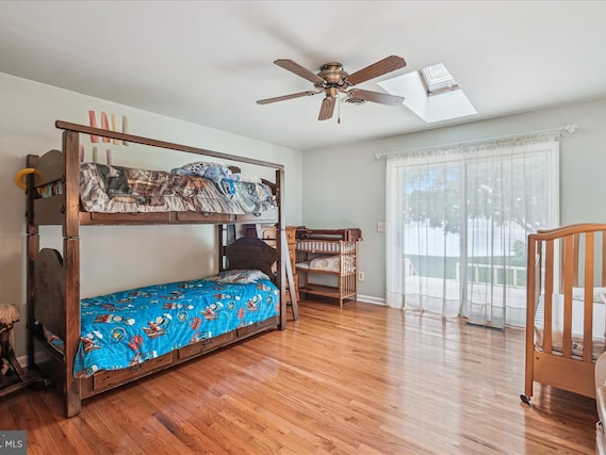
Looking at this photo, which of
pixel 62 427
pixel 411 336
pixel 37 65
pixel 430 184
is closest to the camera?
pixel 62 427

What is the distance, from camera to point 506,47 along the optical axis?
2.12 metres

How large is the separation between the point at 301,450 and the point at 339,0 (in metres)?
2.37

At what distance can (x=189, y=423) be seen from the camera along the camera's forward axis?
6.00 feet

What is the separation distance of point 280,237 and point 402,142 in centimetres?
217

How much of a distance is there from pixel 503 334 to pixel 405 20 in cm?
315

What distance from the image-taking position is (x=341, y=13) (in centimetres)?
174

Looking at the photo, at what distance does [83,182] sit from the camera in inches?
76.7

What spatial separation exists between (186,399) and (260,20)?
8.02ft

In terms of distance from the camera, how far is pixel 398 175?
418cm

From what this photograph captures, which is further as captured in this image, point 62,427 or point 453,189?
point 453,189

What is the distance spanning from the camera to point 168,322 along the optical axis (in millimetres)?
2368

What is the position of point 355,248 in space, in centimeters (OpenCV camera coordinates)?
(77, 32, 461)

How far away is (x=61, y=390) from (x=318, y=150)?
4277mm

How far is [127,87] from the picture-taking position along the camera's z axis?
8.72 feet

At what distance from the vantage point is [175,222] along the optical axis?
2461 mm

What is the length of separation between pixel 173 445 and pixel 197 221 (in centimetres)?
158

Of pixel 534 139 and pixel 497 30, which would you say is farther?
pixel 534 139

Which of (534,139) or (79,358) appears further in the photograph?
(534,139)

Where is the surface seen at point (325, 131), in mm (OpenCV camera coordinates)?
(287, -1245, 4042)

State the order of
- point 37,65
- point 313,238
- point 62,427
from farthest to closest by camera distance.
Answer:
point 313,238, point 37,65, point 62,427

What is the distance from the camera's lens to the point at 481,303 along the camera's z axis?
357cm

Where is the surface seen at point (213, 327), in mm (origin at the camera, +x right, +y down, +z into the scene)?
(-786, 879, 2696)
